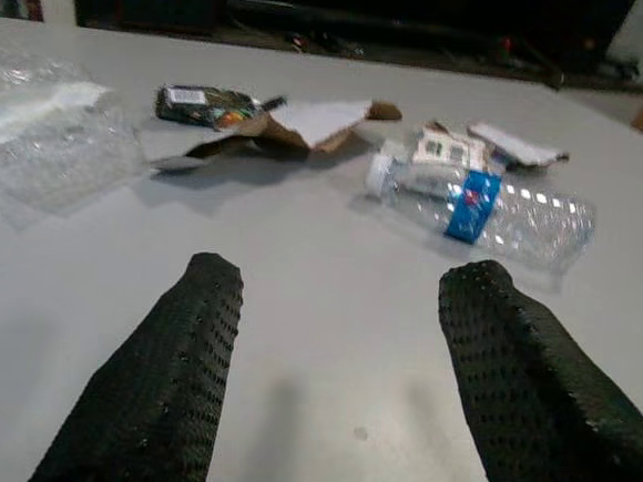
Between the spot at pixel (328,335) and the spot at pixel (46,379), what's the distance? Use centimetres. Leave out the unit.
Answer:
12.3
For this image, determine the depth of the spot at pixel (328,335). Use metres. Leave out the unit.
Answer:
0.223
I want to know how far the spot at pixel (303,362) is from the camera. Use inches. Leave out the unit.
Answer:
8.1
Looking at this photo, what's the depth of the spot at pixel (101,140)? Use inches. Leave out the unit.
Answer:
12.6
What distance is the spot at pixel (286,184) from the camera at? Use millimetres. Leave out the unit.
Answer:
347
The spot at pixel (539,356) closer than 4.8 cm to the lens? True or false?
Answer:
false
